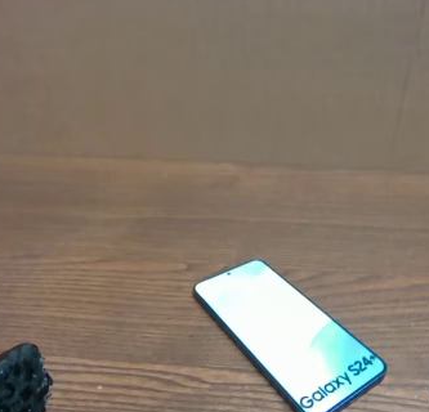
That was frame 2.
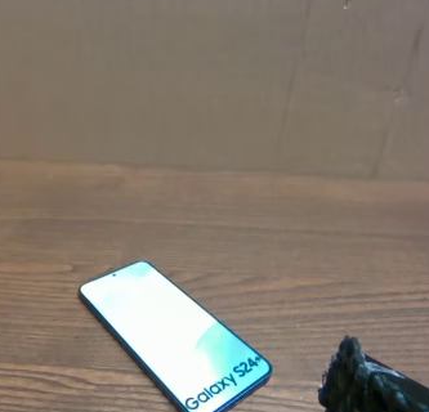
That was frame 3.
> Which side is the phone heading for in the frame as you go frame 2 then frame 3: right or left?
left
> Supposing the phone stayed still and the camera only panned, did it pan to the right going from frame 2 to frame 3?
yes
